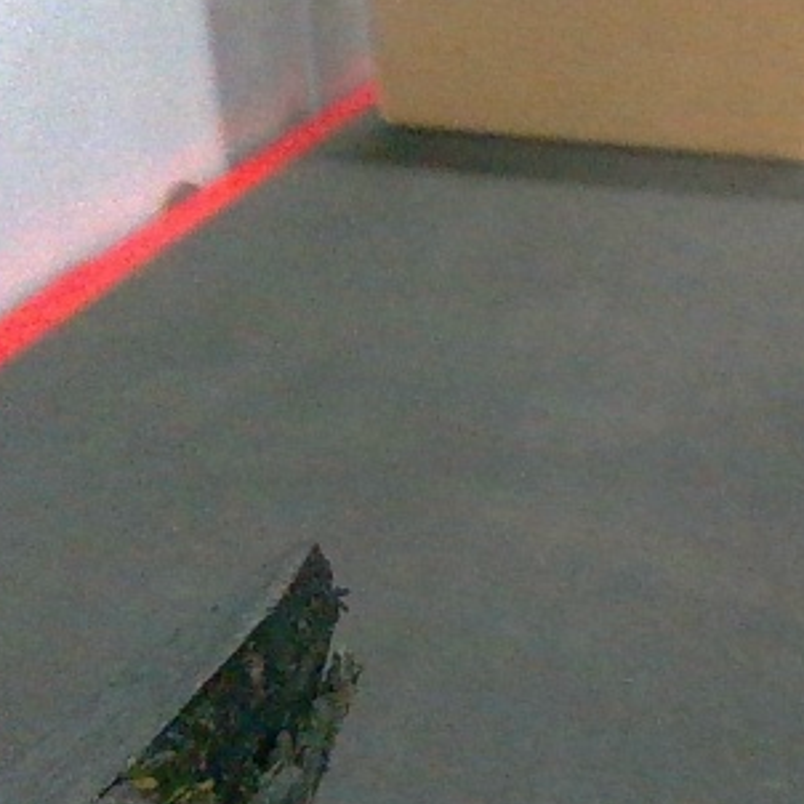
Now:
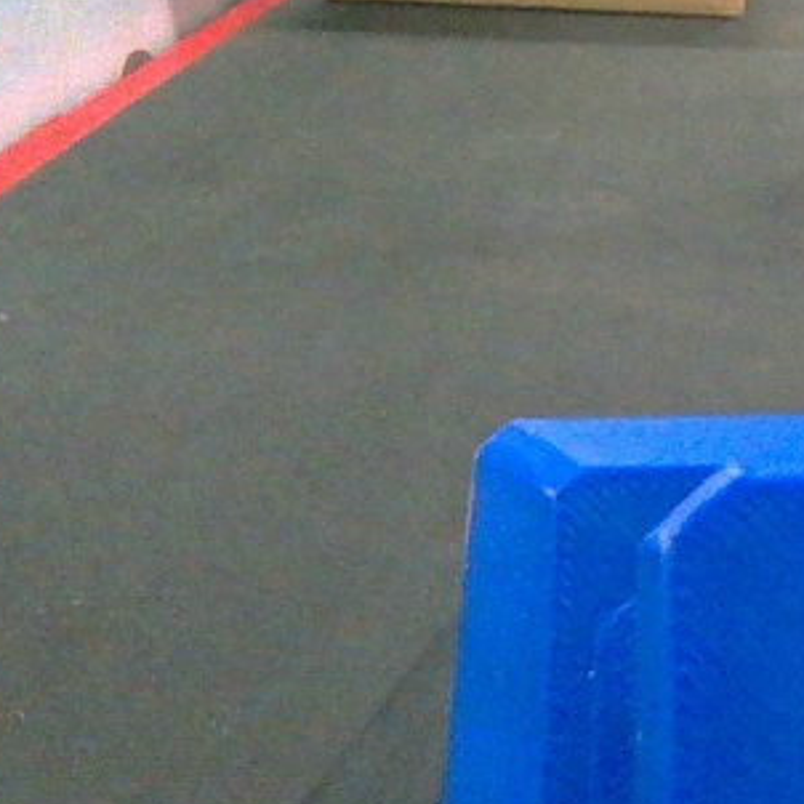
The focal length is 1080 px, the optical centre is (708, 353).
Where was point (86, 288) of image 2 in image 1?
[54, 502]
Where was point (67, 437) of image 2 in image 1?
out of view
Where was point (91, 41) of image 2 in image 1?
[133, 175]
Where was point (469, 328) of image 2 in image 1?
[458, 589]
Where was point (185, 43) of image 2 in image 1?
[232, 175]
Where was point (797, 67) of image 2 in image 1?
out of view
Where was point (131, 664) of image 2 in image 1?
out of view
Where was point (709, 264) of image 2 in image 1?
[741, 507]
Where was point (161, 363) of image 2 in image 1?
[107, 618]
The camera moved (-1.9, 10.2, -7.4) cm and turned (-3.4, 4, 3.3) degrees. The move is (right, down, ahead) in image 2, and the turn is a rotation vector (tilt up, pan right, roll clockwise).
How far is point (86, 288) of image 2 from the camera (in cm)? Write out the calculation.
Match in image 1: (54, 502)
Lens distortion: small
Corrected for the turn = (54, 502) rotated by (3.4, -4, -3.3) degrees = (-40, 483)
Shift in y = 483 - 288 = 195 px
Pixels from centre = 483 - 353 = 130 px
Depth = (focal length * move down - pixels from centre * move ahead) / shift = (1080 * 10.2 - 130 * (-7.4)) / 195 = (11016 - (-962)) / 195 = 11978 / 195 = 61.4 cm
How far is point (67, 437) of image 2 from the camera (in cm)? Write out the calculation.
Match in image 1: out of view, so can't triangulate
Estimated depth: about 48.1 cm
